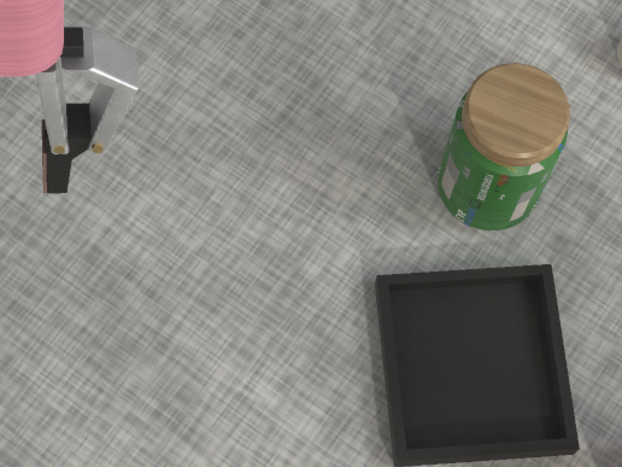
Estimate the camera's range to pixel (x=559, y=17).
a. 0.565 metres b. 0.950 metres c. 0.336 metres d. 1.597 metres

b

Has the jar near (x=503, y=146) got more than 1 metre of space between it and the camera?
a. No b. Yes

a

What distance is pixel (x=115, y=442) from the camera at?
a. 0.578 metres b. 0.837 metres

b

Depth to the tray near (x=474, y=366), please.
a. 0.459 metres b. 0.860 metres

b

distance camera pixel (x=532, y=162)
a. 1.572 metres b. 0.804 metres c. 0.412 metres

b

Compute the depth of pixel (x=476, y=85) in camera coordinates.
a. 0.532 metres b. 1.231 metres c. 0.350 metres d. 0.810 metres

d

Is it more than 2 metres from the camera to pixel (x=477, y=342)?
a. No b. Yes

a

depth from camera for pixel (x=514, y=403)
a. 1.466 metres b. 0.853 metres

b

